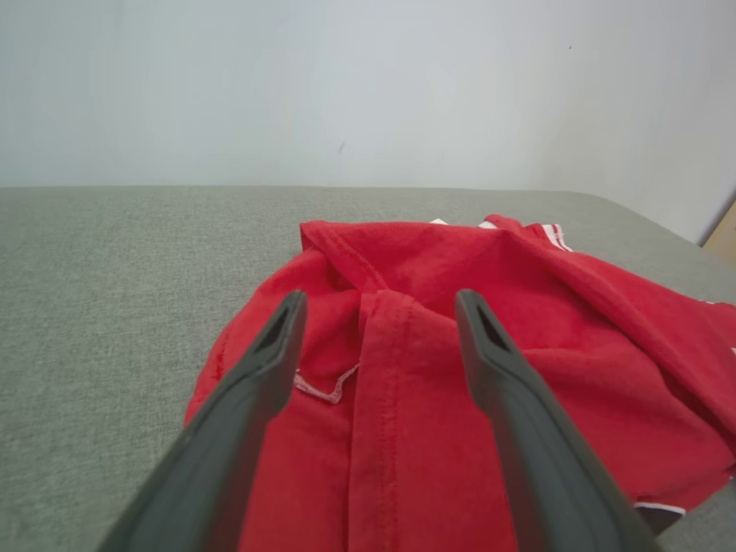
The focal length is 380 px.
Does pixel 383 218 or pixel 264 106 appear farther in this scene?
pixel 264 106

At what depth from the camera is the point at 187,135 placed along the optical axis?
43.7 cm

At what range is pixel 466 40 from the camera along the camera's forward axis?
0.493 m

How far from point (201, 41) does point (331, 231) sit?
1.052 ft

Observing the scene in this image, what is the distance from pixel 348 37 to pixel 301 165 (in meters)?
0.169

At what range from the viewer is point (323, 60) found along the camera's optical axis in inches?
17.50

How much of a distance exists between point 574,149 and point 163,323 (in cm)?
73.2

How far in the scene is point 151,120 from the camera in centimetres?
41.4

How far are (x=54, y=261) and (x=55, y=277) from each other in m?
0.018

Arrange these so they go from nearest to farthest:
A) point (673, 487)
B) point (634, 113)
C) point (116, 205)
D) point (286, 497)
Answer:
point (286, 497), point (673, 487), point (116, 205), point (634, 113)

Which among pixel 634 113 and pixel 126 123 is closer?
pixel 126 123

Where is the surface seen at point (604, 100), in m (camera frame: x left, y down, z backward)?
(-0.415, -0.308, -0.634)

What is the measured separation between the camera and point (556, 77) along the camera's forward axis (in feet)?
1.894

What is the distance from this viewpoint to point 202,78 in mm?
408

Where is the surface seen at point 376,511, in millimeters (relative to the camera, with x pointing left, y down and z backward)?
(-3, 82, -131)

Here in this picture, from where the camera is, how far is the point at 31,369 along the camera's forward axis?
157 mm

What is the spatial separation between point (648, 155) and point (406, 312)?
0.841 metres

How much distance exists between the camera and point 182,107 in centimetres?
41.8

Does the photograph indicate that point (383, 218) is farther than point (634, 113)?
No

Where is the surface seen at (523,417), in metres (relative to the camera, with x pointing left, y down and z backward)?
(-0.028, 0.026, -0.068)

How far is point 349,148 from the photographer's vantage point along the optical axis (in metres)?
0.526

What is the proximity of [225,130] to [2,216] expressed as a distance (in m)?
0.257

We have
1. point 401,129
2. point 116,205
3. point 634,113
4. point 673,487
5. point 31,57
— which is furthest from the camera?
point 634,113
